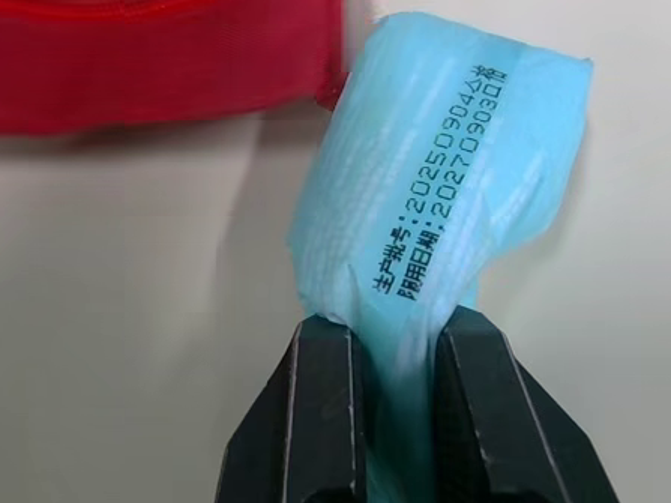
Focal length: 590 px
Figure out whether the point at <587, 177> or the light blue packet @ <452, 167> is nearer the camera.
The light blue packet @ <452, 167>.
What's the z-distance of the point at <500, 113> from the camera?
95 mm.
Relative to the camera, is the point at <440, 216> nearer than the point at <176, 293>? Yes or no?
Yes.
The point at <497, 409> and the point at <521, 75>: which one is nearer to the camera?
The point at <497, 409>.
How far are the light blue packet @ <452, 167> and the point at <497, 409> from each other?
39 mm.
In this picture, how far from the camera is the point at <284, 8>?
136 mm.
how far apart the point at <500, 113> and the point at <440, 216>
22 mm.
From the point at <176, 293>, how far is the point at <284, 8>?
69 mm.
